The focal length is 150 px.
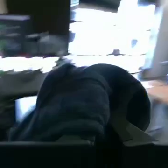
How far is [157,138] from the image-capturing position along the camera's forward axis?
245.8cm

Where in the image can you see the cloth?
(80, 107)

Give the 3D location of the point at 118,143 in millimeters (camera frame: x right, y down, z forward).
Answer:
(14, 24, 60)

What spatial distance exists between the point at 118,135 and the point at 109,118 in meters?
0.018

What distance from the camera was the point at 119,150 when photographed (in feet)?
0.196

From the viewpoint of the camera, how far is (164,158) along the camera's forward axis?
0.115 feet

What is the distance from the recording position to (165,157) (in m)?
0.035

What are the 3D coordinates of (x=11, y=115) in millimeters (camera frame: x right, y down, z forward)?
(-486, 210, 997)

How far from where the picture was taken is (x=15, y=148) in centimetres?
3.5

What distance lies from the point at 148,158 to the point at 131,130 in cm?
2.8

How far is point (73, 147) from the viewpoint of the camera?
0.035m

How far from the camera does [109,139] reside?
73 mm

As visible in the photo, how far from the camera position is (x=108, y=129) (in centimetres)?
7.5
